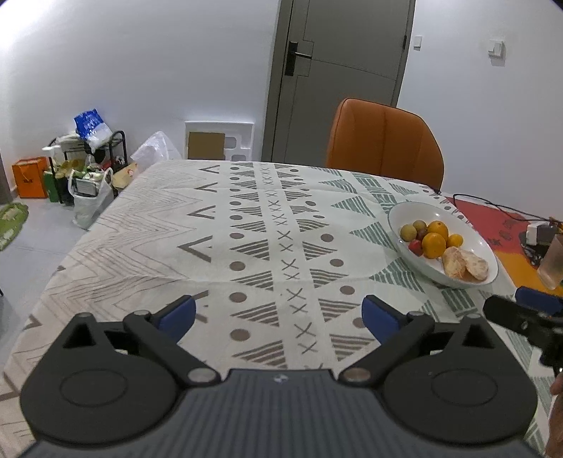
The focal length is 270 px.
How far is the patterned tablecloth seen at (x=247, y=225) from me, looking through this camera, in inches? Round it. 14 in.
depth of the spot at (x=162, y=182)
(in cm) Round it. 46 cm.
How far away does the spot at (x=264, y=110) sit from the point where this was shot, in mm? 1590 mm.
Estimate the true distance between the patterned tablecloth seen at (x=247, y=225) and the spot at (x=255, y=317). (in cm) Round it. 15 cm.
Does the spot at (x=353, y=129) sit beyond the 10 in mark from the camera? Yes.
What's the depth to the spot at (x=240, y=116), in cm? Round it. 160 cm.
